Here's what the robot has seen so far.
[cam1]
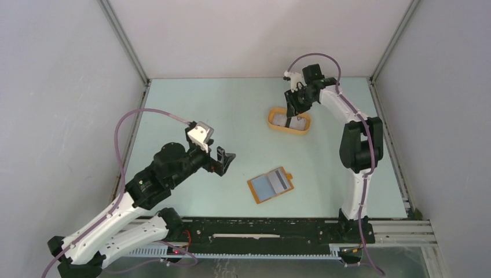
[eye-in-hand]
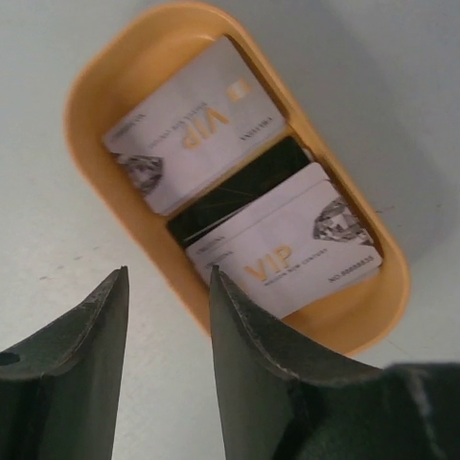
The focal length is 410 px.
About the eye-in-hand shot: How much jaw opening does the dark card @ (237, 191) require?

approximately 1.7 cm

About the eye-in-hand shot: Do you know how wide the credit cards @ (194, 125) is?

approximately 5.7 cm

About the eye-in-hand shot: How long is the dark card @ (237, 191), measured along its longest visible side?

approximately 8.4 cm

